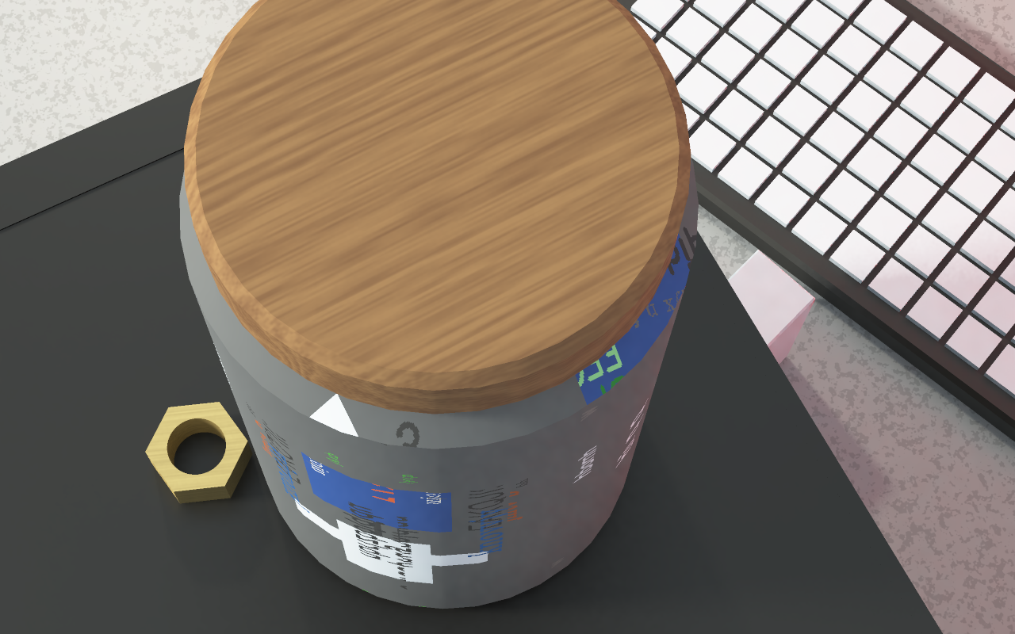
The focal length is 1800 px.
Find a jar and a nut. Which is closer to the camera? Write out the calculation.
Jar: pixel (440, 274), depth ≈ 26.1 cm
Nut: pixel (190, 425), depth ≈ 39.6 cm
Comparison: 26.1 < 39.6
Closer: jar
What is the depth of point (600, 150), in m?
0.269
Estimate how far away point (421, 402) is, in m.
0.263
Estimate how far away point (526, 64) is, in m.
0.274
